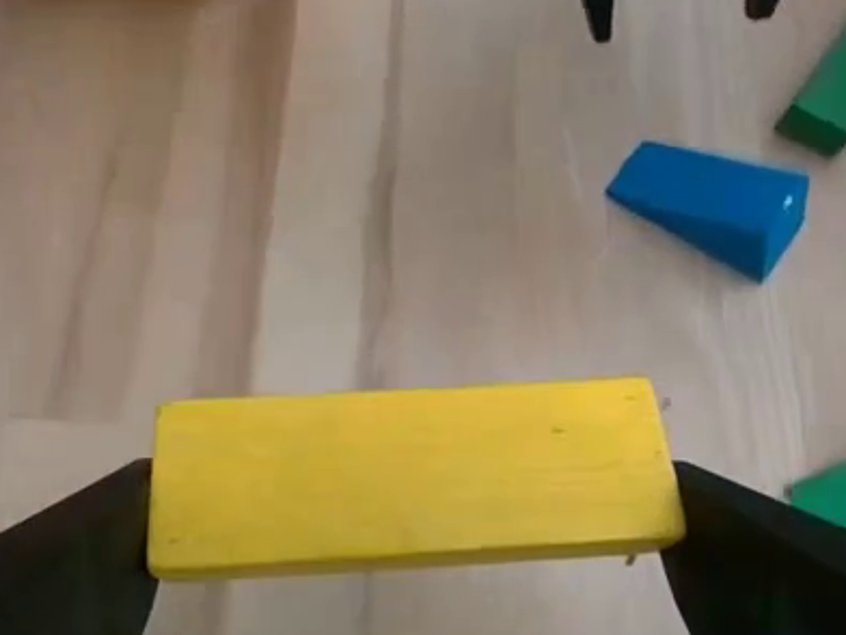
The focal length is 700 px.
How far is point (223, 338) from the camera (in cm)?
26.1
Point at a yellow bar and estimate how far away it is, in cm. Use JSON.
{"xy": [512, 471], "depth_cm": 9.8}
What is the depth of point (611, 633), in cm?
21.5
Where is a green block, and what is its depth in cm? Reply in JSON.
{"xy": [844, 93], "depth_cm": 25.2}
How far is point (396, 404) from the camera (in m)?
0.102
